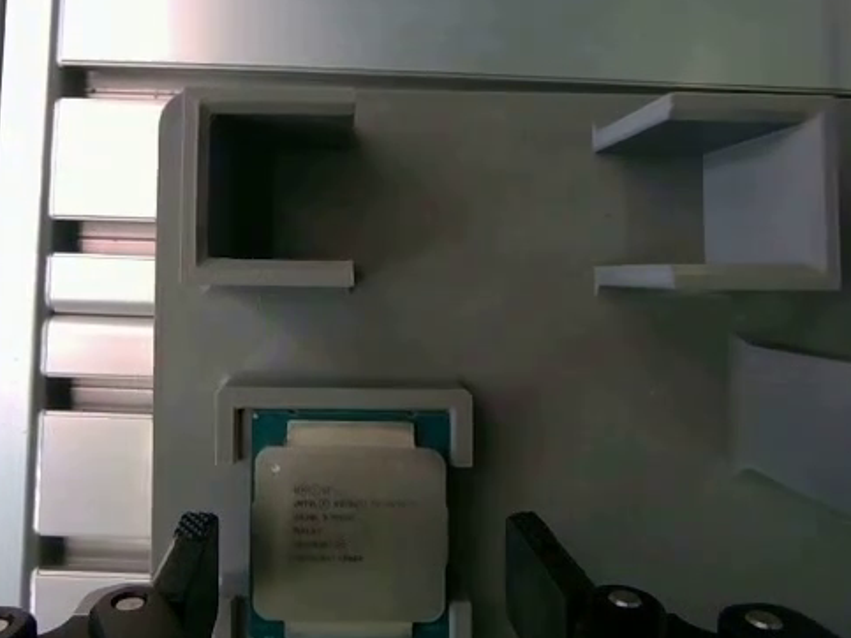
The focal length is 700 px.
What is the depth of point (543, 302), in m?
0.171
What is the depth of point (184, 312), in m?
0.171
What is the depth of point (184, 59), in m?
0.178
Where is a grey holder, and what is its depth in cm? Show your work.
Location: (765, 147)
Edges: (716, 94), (716, 289)
Apparent span = 289 - 94 = 195 px
True span ≈ 3.8 cm
Depth = focal length * true span / apparent span = 700 * 3.8 / 195 = 13.6 cm
